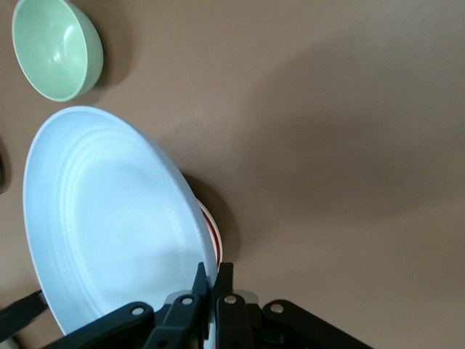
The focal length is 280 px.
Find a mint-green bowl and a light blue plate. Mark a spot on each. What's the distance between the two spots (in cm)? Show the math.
Mint-green bowl: at (56, 47), depth ≈ 40.0 cm
Light blue plate: at (109, 225), depth ≈ 21.3 cm
Difference in the image plane ≈ 27.4 cm
Depth difference = 40.0 - 21.3 = 18.7 cm
Distance = √(difference in the image plane² + depth difference²) = √(27.4² + 18.7²) = 33.2 cm
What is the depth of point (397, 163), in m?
0.301
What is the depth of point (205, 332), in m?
0.126
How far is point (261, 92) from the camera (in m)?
0.331
